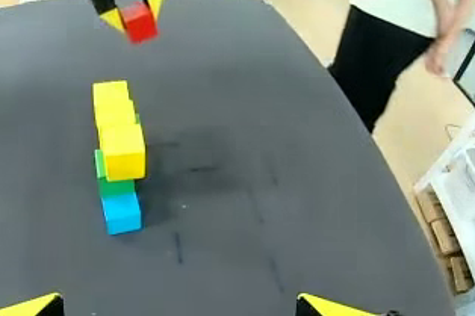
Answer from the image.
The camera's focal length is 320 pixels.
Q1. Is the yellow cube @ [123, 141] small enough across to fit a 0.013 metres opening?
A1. No

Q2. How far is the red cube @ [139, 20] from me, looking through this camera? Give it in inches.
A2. Approximately 11.6 inches

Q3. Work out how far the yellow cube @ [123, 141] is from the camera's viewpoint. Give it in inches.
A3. Approximately 9.1 inches

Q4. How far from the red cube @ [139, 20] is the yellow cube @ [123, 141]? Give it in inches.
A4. Approximately 6.0 inches

